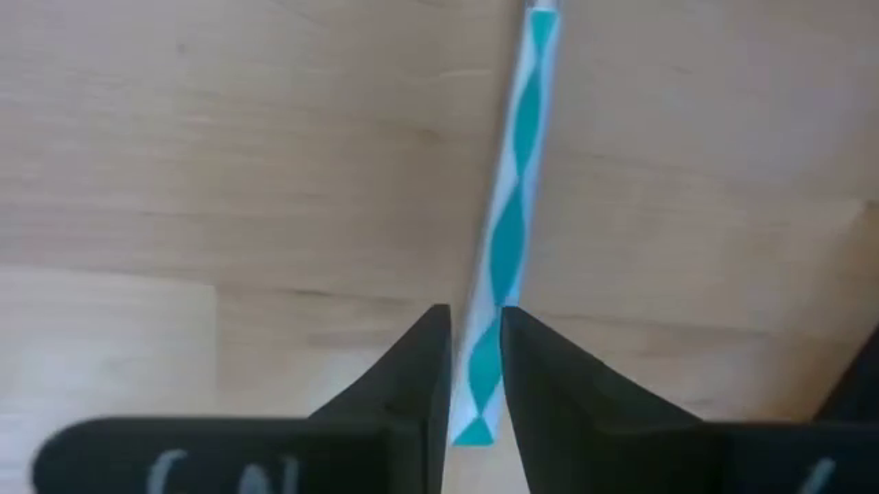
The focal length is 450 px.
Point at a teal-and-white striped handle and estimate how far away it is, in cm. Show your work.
Pixel: (507, 235)
Opposite edges: (486, 219), (529, 226)
Size in pixels = √((529 - 486)² + (226 - 219)²) = 44 px
Physical size ≈ 1.2 cm
Depth = focal length · physical size / size in pixels = 450 · 1.2 / 44 = 12.3 cm
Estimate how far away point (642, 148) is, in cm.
12.1
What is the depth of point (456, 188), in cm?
11.8
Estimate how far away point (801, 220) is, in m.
0.139
